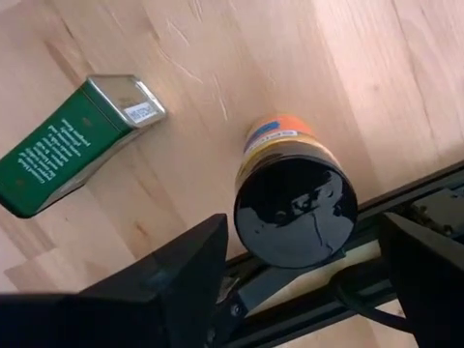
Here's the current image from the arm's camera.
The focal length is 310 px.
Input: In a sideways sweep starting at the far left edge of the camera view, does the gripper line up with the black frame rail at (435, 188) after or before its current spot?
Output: after
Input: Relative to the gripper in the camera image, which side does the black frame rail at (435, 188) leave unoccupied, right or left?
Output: left
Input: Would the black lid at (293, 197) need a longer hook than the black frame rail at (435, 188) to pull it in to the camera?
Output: no
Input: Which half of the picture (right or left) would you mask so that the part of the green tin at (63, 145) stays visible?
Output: right
